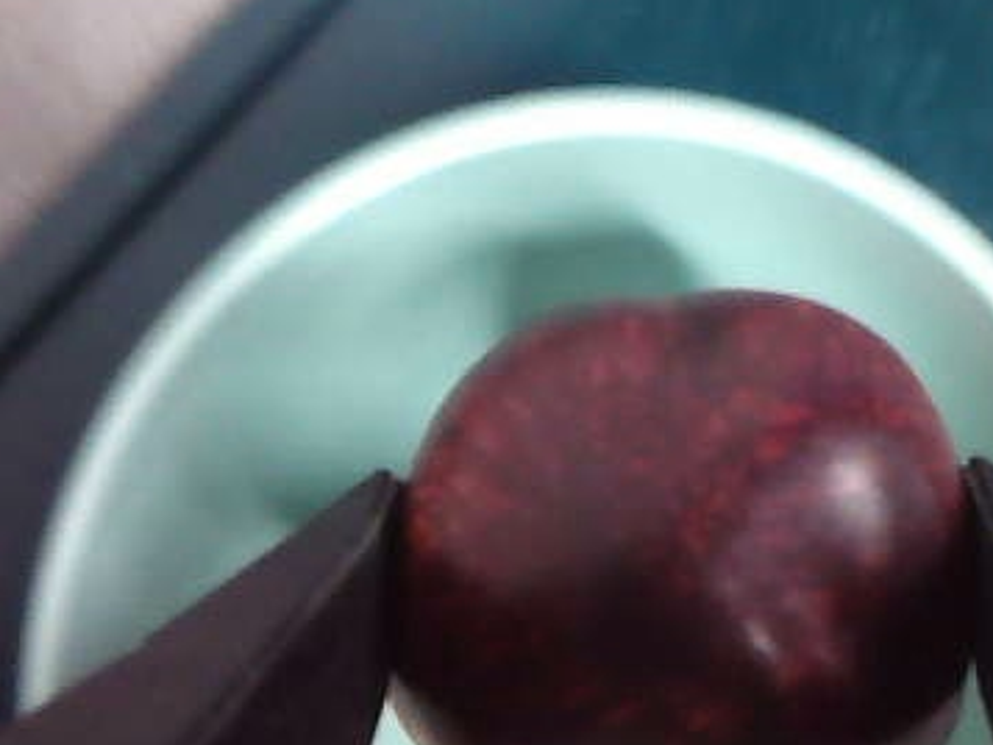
Which direction should the gripper move sideways to give the bowl at pixel <332, 309> a wide berth?
Answer: right
left or right: which way should the plum at pixel <688, 601> move to be centred horizontally in the shot?
Answer: left
Which is it for the plum at pixel <688, 601> to reach the bowl at pixel <332, 309>: farther from the camera, or closer to it?
Answer: farther
Compared with the plum at pixel <688, 601>, is the bowl at pixel <332, 309> down or up in the picture?
Answer: up
